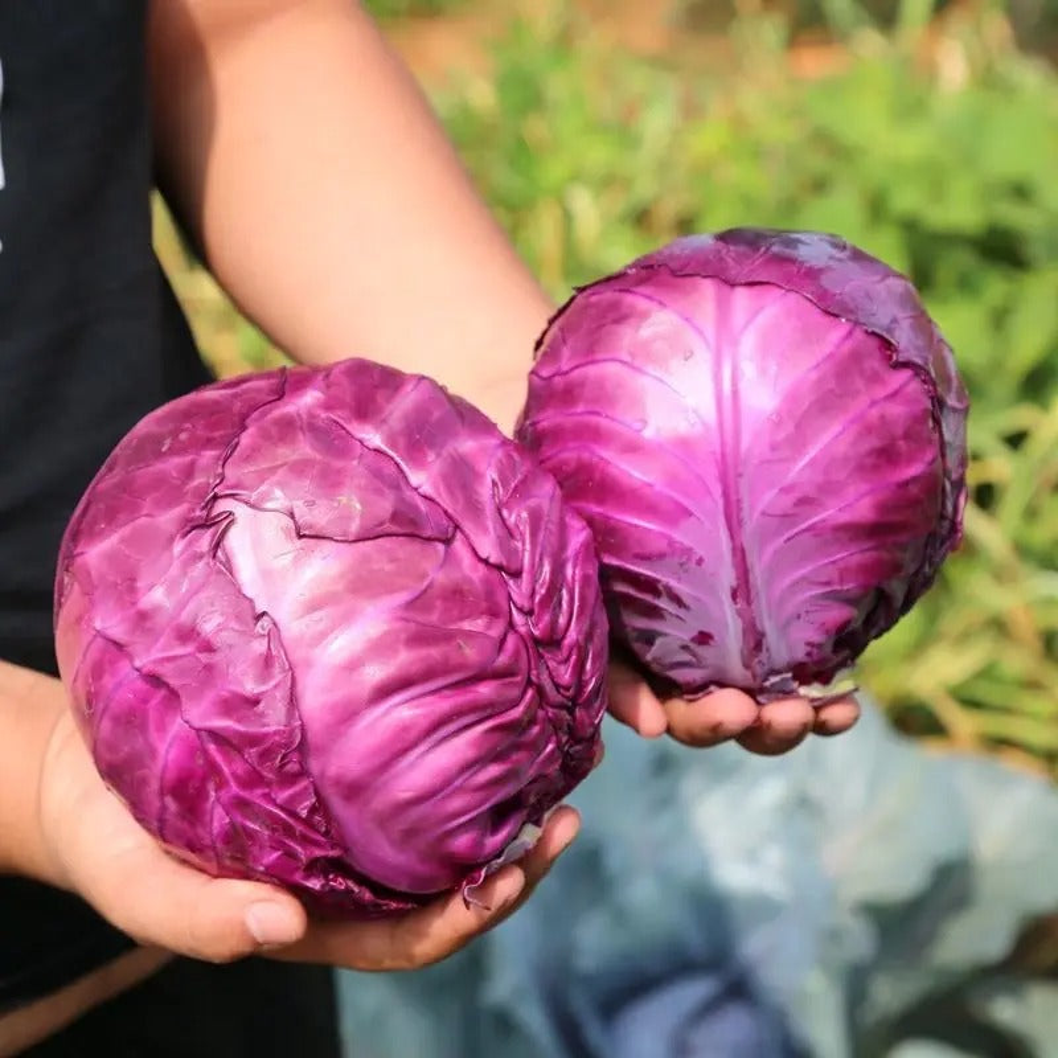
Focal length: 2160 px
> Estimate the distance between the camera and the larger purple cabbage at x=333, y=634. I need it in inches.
23.7
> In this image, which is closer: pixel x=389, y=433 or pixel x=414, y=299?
pixel x=389, y=433
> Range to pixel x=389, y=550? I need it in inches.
24.0
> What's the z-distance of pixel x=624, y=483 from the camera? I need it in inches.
26.8
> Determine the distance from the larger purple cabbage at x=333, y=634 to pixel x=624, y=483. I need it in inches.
4.9
